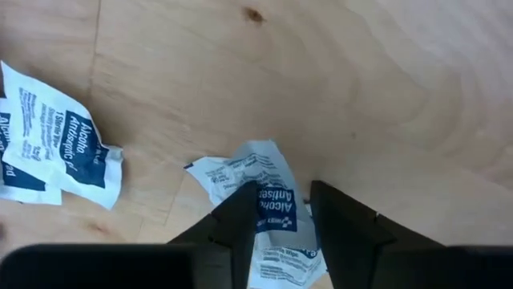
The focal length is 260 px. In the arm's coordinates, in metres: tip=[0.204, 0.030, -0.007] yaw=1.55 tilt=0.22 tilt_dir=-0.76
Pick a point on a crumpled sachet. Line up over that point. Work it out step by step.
Crumpled sachet: pixel (268, 210)
Where the gripper would land: (282, 189)
Error right in the picture ~ -0.005 m
Error up in the picture ~ -0.005 m
Picture right, in the arm's axes = (cos(yaw), sin(yaw)) = (cos(1.55), sin(1.55)) = (0.021, 1.000)
Picture up, in the arm's axes = (-sin(yaw), cos(yaw)) = (-1.000, 0.021)
Move = error right * picture right + error up * picture up = -0.005 * (0.021, 1.000) + (-0.005) * (-1.000, 0.021) = (0.005, -0.005) m
New position = tip + move = (0.204, 0.030) + (0.005, -0.005) = (0.209, 0.025) m
Distance to move = sqrt(0.005**2 + (-0.005)**2) = 0.007 m
Lined up already (within 0.02 m)? 0.007 < 0.02, so yes
